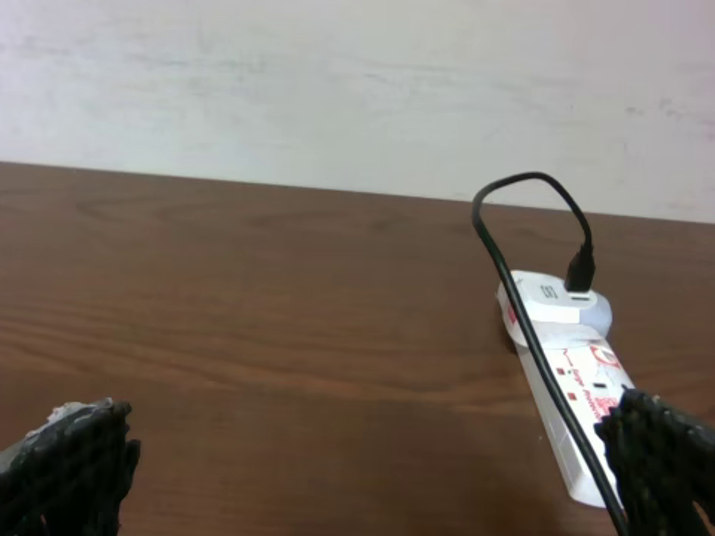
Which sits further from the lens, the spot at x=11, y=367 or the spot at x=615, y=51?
The spot at x=615, y=51.
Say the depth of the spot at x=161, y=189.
58.6 cm.
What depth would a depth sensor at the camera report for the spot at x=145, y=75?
56.2 cm.
